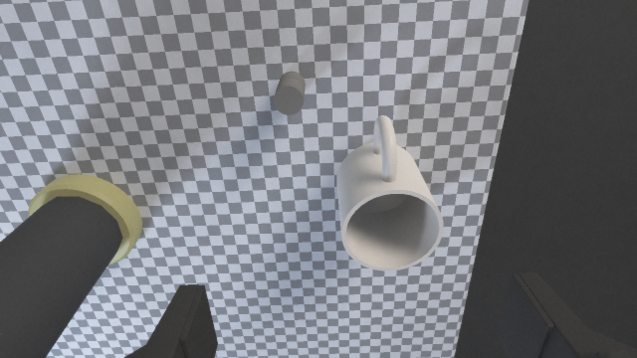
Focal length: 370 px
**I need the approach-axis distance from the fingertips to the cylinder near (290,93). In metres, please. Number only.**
0.171

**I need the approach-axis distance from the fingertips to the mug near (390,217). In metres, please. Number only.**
0.198

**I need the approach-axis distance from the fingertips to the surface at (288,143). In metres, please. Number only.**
0.213

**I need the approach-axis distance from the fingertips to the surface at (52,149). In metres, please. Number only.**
0.216

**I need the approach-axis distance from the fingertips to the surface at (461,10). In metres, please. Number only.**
0.208

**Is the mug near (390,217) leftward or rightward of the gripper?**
right

